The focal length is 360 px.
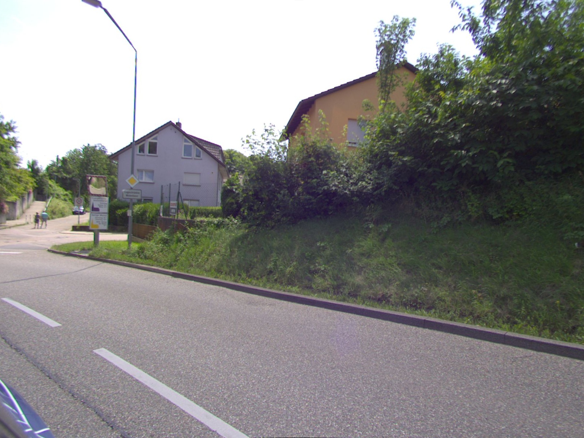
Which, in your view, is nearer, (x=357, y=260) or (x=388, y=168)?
(x=357, y=260)

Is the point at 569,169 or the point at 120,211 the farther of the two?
the point at 120,211

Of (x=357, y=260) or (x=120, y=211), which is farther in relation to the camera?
(x=120, y=211)

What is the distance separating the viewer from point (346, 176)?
8875 mm

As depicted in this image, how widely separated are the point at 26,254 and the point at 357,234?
14378mm

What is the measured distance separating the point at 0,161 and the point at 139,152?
12427 millimetres

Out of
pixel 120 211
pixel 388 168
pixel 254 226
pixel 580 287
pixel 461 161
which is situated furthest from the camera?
pixel 120 211

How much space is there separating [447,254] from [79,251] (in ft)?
45.3

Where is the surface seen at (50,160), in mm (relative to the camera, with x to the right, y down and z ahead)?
(-51218, -12001, 78696)

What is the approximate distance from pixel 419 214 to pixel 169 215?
10.3 meters

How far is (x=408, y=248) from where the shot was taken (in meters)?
7.33

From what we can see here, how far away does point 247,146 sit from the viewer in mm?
10916

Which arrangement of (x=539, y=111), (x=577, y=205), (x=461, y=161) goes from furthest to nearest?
1. (x=461, y=161)
2. (x=539, y=111)
3. (x=577, y=205)

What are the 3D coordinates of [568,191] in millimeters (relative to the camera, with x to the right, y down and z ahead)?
(4859, -471, 6280)

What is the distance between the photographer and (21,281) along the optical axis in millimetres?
8953

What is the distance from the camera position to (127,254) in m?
12.5

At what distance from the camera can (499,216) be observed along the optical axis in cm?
697

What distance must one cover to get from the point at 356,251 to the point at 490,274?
9.13 feet

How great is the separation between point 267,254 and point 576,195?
260 inches

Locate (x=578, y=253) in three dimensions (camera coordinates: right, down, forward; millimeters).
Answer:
(4388, 518, 5469)

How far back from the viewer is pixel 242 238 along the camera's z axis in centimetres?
1068

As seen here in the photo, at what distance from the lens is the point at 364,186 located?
9.50m

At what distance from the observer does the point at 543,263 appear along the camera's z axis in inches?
222
